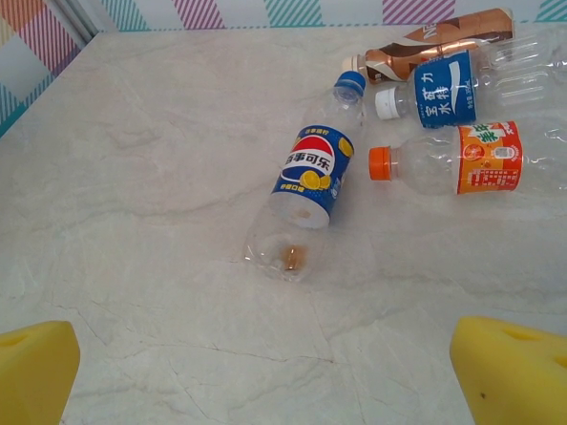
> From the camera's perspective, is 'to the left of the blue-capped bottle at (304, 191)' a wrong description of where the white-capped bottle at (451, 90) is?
Yes
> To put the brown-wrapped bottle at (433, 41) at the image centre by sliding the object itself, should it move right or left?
Left
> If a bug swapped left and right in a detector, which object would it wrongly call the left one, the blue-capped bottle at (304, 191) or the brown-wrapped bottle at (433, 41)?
The brown-wrapped bottle
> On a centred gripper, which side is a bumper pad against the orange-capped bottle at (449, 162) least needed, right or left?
Left
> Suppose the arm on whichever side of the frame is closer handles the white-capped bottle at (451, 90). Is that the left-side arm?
No
